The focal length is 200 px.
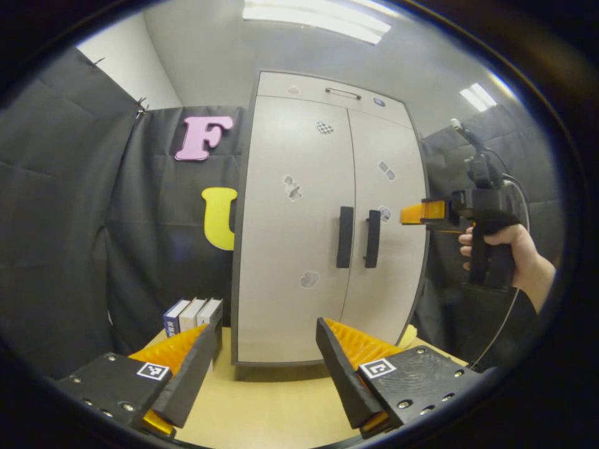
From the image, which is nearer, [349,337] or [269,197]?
[349,337]

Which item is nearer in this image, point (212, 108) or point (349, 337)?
point (349, 337)

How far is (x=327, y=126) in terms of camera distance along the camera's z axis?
0.460 metres

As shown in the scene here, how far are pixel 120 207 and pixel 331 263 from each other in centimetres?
97.7

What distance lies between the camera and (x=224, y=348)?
1.949 ft

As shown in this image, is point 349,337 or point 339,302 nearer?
point 349,337

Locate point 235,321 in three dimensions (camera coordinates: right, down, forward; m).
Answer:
(-0.142, 0.263, 0.403)

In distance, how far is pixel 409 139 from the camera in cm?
51.7

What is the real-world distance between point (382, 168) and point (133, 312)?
1.277 meters

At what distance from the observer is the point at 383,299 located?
482 mm

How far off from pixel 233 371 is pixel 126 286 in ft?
2.285

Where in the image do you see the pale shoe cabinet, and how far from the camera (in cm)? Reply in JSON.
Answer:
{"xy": [302, 187], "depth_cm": 44.1}

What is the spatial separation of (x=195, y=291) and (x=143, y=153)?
858mm

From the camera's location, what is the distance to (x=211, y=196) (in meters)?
0.838

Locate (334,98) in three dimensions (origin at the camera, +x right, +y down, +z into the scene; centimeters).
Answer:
(12.2, -41.7, 47.2)

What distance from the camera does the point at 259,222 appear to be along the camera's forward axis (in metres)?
0.420

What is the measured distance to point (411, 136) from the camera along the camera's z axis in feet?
1.709

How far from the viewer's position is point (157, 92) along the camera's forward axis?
4.117 ft
